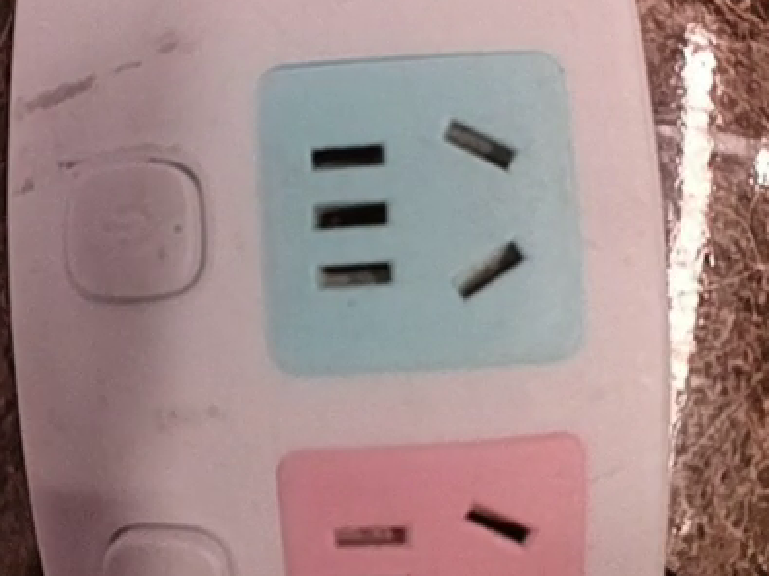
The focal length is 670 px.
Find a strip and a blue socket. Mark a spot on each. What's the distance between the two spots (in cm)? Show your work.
Strip: pixel (137, 14), depth ≈ 7.2 cm
Blue socket: pixel (419, 213), depth ≈ 6.9 cm
Difference in the image plane ≈ 4.0 cm
Depth difference = 7.2 - 6.9 = 0.3 cm
Distance = √(difference in the image plane² + depth difference²) = √(4.0² + 0.3²) = 4.0 cm
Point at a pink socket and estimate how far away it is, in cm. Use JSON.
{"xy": [433, 567], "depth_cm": 6.8}
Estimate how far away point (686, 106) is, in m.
0.100
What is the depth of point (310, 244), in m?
0.070
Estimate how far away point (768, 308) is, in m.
0.098
